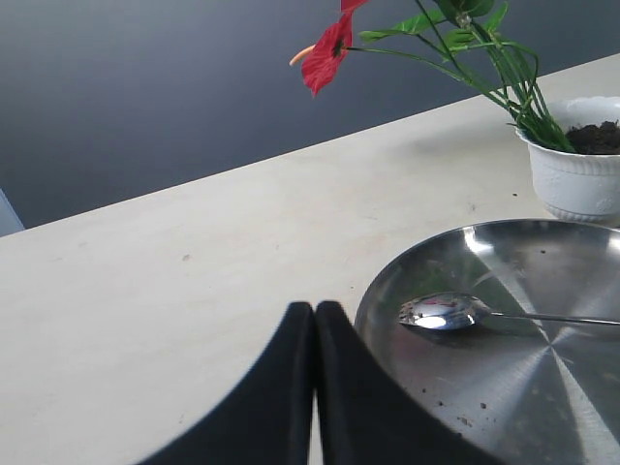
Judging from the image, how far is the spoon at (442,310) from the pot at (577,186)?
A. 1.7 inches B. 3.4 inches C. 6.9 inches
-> C. 6.9 inches
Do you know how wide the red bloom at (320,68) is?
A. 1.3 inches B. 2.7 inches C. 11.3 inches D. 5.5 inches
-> A. 1.3 inches
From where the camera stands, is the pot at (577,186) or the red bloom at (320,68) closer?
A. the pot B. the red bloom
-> A. the pot
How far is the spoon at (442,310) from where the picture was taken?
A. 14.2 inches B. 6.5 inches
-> A. 14.2 inches
